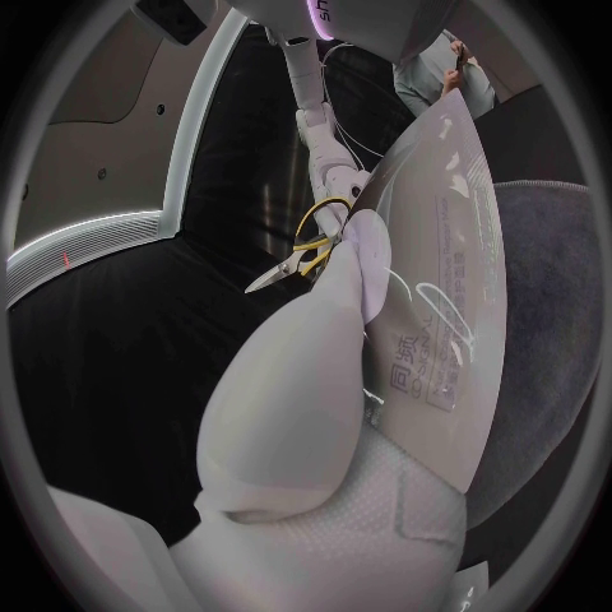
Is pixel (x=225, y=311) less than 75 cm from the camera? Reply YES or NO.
NO

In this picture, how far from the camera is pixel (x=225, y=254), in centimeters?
146.2 cm

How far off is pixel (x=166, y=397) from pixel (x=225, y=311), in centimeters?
56.5 cm

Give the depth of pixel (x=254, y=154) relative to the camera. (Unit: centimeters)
111.1 cm

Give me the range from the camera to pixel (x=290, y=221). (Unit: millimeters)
1248 mm

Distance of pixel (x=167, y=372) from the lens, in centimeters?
57.0 cm

